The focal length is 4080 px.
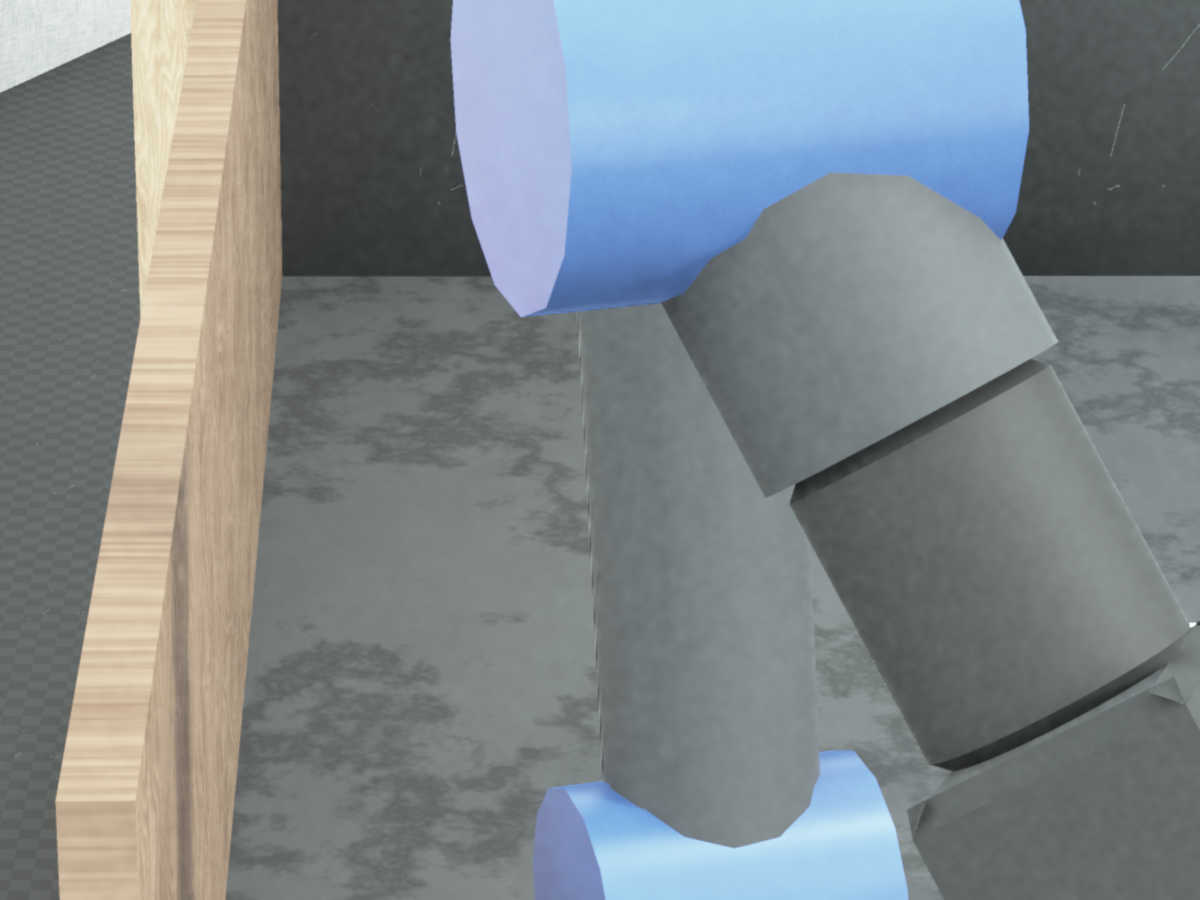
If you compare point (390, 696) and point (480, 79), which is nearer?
point (480, 79)

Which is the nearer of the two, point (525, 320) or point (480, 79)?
point (480, 79)

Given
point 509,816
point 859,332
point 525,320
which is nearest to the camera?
point 859,332

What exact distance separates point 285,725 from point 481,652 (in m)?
0.100

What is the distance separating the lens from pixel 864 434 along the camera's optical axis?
71.7 centimetres

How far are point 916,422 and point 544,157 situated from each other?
81mm

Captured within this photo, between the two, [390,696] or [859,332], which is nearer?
[859,332]

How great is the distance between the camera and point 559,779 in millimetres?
1556

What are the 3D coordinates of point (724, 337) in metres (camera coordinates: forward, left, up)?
(0.728, -0.022, 0.020)

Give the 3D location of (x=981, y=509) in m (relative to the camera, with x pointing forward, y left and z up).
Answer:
(0.718, -0.067, -0.010)

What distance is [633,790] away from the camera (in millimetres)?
1114

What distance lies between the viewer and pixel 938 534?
0.719 metres

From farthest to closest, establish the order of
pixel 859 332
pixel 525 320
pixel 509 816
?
pixel 525 320 → pixel 509 816 → pixel 859 332

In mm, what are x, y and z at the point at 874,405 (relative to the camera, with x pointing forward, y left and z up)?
(716, -48, 8)

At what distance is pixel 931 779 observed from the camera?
1560 mm

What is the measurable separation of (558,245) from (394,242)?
4.373 ft

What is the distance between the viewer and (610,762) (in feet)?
3.678

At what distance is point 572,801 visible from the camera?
1.116m

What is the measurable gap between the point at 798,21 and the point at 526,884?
808 millimetres

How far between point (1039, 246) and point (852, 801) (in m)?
0.964

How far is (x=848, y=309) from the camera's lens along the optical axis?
0.716m

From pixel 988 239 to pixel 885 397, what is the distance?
0.038 m

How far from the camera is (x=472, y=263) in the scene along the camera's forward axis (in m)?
2.046
